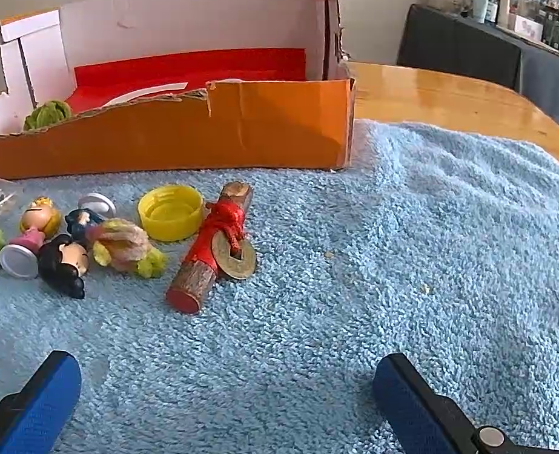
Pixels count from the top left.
Question: Tell me if the wooden stick @ (206, 259) is nearer to the camera than 20 cm. Reply YES or NO.
Answer: YES

Question: i need the depth for the dark-haired figurine @ (64, 262)
A rough figure will do.
Answer: 13 cm

Question: How much is the distance from the blonde figurine @ (34, 227) to the wooden stick @ (206, 259)? A rough figure will do.
Answer: 9 cm

Question: Depth of the coin @ (238, 262) from the viewer? A rough figure will do.
Answer: 14 cm

Question: I need to know if the blonde figurine @ (34, 227) is closer than 28 cm to the camera. Reply YES or NO.
Answer: YES

Question: what depth is the yellow cap @ (169, 211) at
A rough figure will do.
Answer: 16 cm

Question: Pixel (357, 43) and pixel (172, 345): which is further from the camera?
Answer: pixel (357, 43)

